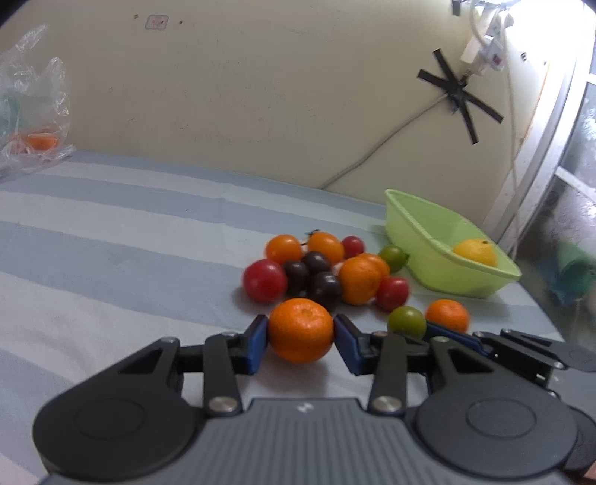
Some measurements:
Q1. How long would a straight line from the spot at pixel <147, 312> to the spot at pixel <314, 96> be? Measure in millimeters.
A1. Around 377 millimeters.

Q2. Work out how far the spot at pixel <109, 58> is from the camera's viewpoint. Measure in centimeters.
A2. Maybe 26.0 centimeters.

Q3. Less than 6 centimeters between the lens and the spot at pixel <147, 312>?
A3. no

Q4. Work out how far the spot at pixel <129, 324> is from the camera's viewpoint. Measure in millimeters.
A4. Approximately 143 millimeters.

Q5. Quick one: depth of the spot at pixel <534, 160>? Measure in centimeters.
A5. Looks like 45.2 centimeters.

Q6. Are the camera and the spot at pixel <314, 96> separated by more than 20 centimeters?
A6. yes

